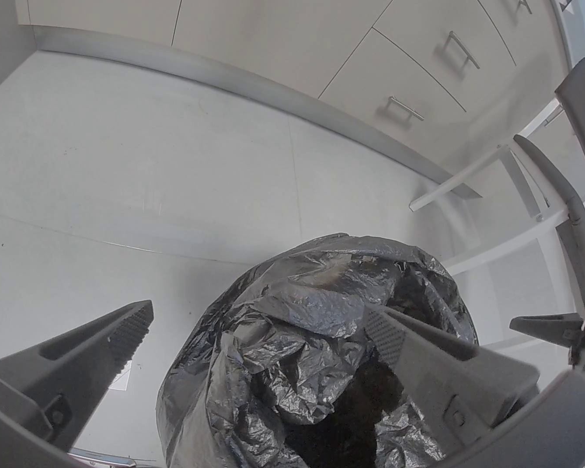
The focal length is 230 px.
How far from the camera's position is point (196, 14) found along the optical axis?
0.283 m

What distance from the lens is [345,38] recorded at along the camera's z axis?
374 mm

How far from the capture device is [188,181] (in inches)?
15.07

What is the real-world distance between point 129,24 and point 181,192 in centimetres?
38.8

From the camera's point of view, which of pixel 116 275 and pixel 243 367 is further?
pixel 116 275

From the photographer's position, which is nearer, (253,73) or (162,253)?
(162,253)

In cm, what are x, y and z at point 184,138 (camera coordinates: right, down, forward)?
(-22.3, -19.6, 40.7)

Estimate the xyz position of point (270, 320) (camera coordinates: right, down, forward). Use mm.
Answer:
(-10, 44, 112)

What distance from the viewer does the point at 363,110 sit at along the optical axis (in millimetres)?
570

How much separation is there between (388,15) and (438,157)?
0.608 m

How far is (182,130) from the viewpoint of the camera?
0.411 meters

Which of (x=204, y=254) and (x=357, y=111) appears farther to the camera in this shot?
(x=357, y=111)

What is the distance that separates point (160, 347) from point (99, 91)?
1.771ft

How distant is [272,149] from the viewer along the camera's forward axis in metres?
0.529

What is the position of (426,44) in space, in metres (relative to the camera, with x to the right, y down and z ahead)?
(0.339, -0.418, 0.382)

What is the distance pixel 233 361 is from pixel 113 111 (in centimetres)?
51.6

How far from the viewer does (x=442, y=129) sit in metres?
0.650

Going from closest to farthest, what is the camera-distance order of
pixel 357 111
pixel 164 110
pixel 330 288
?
pixel 330 288 < pixel 164 110 < pixel 357 111

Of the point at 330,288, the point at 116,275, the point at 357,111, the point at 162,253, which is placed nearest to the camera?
the point at 330,288

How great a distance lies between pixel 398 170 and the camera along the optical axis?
86.4 centimetres

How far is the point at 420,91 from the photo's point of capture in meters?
0.512

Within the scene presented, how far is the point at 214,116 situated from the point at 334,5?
1.196 ft

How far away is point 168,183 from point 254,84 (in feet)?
1.222
